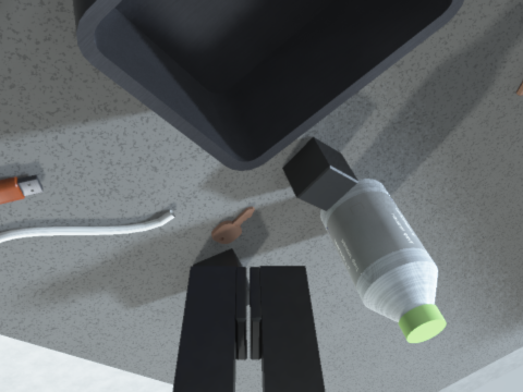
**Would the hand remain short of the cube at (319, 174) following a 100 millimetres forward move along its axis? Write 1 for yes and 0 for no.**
1

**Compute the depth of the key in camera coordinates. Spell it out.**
Four hundred sixteen millimetres

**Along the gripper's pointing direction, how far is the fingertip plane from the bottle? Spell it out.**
Two hundred nine millimetres

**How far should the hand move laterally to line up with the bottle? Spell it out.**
Ninety-nine millimetres to the right

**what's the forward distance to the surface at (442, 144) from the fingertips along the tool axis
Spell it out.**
Two hundred ninety-eight millimetres

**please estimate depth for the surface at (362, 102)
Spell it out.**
Three hundred sixty-six millimetres

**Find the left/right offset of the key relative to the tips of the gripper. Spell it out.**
Fourteen millimetres to the left

